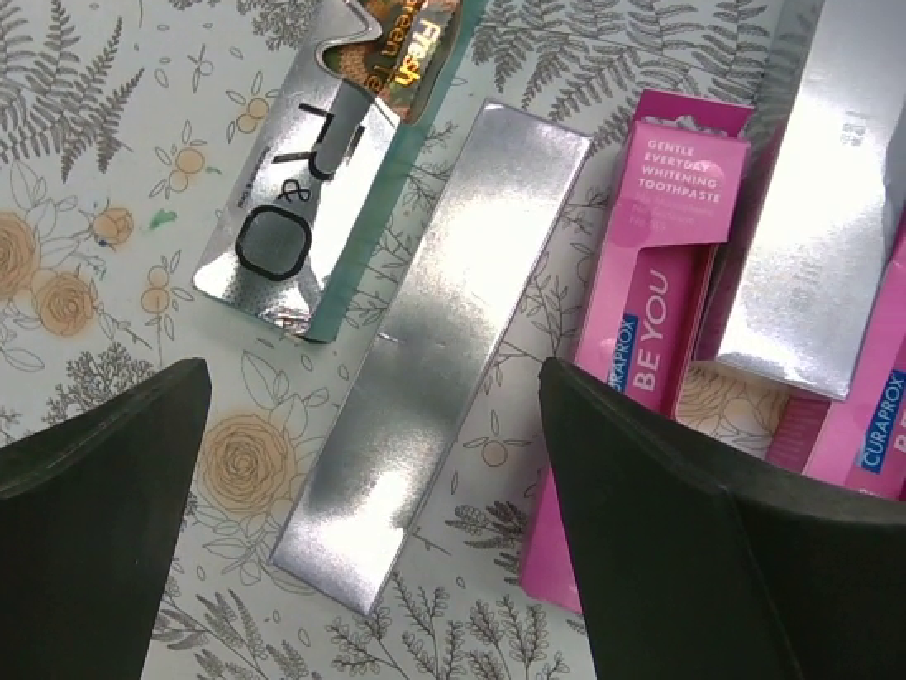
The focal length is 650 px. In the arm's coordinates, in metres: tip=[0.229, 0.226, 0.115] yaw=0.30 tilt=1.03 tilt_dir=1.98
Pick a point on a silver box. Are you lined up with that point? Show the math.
Silver box: at (407, 402)
Spot straight below the gripper: (408, 377)
Offset right in the picture: about 0.000 m
Offset up in the picture: about -0.008 m
Picture right, in the arm's axes = (cos(yaw), sin(yaw)) = (cos(0.30), sin(0.30)) = (0.955, 0.296)
Picture up, in the arm's axes = (-sin(yaw), cos(yaw)) = (-0.296, 0.955)
Move = offset right * picture right + offset up * picture up = 0.000 * (0.955, 0.296) + (-0.008) * (-0.296, 0.955) = (0.002, -0.008) m
New position = tip + move = (0.229, 0.226) + (0.002, -0.008) = (0.231, 0.218) m
Distance to move = sqrt(0.002^2 + (-0.008)^2) = 0.008 m
Lined up (within 0.02 m)? 0.008 < 0.02, so yes
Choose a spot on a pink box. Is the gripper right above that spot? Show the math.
Pink box: at (672, 212)
Spot straight below the gripper: (408, 377)
Offset right in the picture: about 0.085 m
Offset up in the picture: about 0.051 m
Picture right, in the arm's axes = (cos(yaw), sin(yaw)) = (cos(0.30), sin(0.30)) = (0.955, 0.296)
Picture up, in the arm's axes = (-sin(yaw), cos(yaw)) = (-0.296, 0.955)
Move = offset right * picture right + offset up * picture up = 0.085 * (0.955, 0.296) + 0.051 * (-0.296, 0.955) = (0.066, 0.074) m
New position = tip + move = (0.229, 0.226) + (0.066, 0.074) = (0.295, 0.300) m
Distance to move = sqrt(0.066^2 + 0.074^2) = 0.099 m
Lined up (within 0.02 m)? 0.099 >= 0.02, so no
